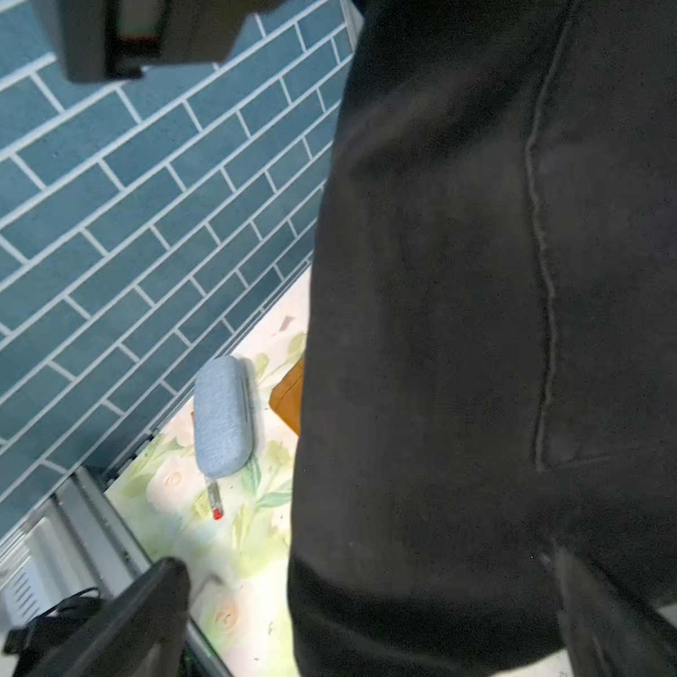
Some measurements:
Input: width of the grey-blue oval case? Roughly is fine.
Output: about 73 mm
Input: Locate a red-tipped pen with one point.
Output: (212,498)
